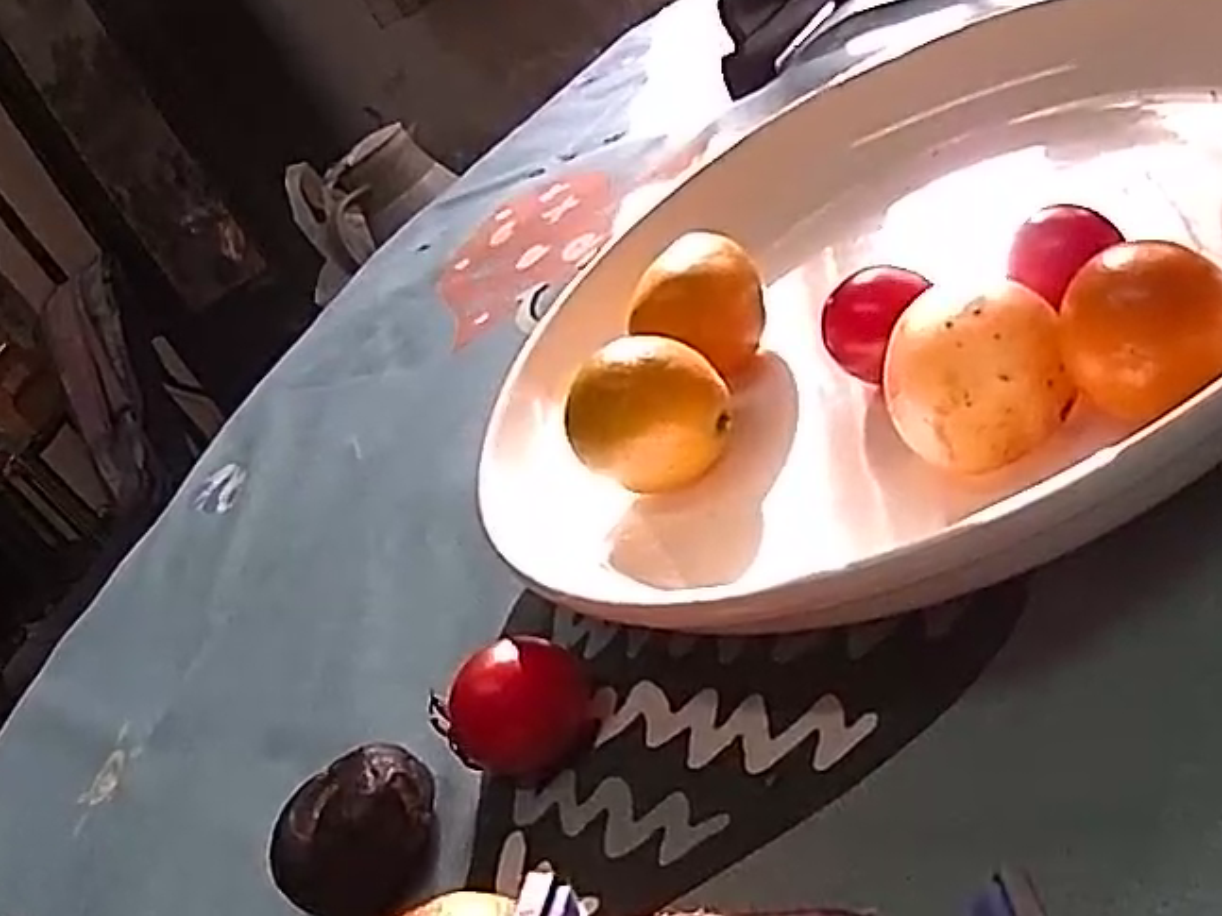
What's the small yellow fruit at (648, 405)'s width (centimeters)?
4.1

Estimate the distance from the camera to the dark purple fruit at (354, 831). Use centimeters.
23.9

